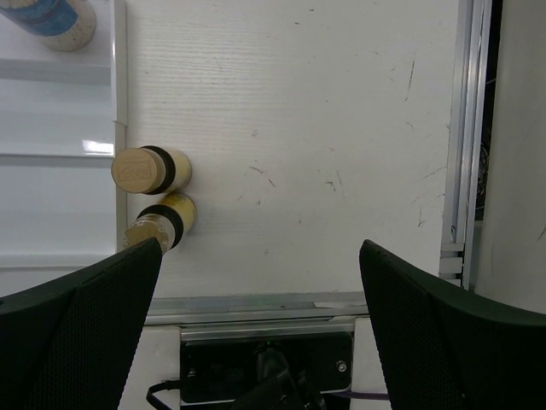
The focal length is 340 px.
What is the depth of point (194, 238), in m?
0.360
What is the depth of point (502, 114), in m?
0.441
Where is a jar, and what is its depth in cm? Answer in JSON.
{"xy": [63, 23], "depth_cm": 26.9}
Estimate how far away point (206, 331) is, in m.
0.375
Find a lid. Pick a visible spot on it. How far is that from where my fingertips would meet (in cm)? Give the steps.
Where the fingertips would meet: at (259, 247), depth ≈ 14.9 cm
Lid: at (137, 166), depth ≈ 20.1 cm
Ahead = object depth - fingertip depth = 20.1 - 14.9 = 5.2 cm
Right of the fingertips ≈ -7.6 cm
Down from the fingertips ≈ -4.3 cm
Distance = √(ahead² + right² + down²) = √(5.2² + (-7.6)² + (-4.3)²) = 10.2 cm
